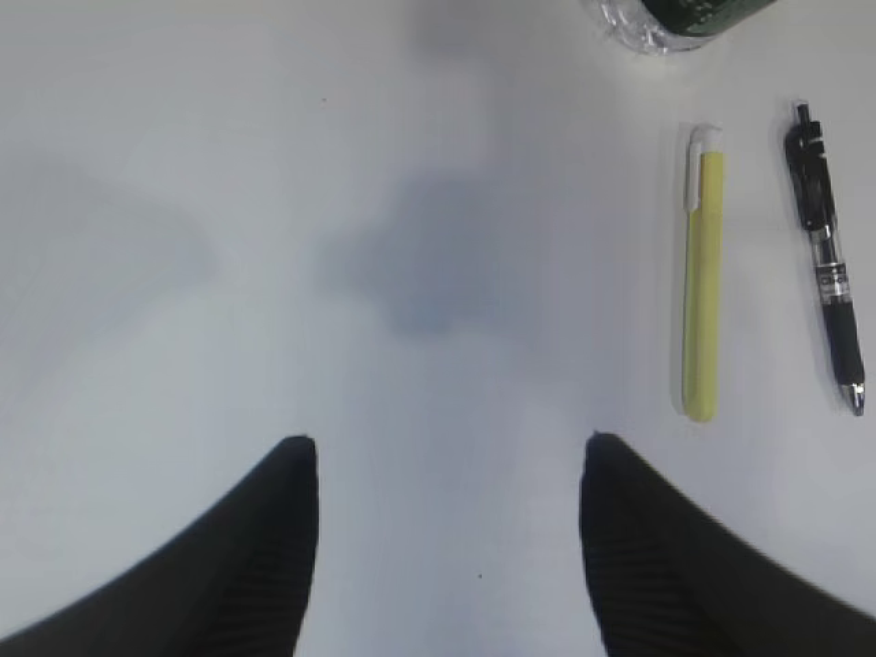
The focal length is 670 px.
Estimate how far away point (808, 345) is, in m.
0.32
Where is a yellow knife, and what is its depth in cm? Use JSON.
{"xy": [701, 274], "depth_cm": 29.6}
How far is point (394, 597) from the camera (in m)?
0.26
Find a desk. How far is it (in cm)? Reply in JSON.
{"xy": [207, 205], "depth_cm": 25.0}
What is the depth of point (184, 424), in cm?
24.6
